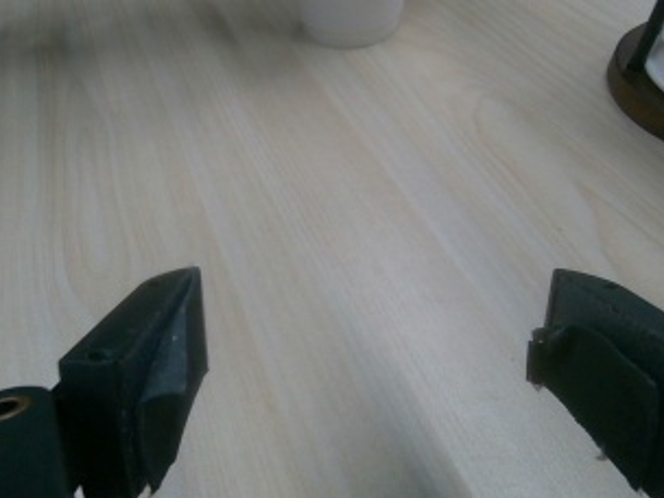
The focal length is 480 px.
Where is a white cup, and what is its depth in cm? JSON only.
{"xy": [344, 22], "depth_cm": 26.5}
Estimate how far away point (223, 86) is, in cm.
25.6
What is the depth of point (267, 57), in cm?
26.9
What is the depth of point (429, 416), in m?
0.147
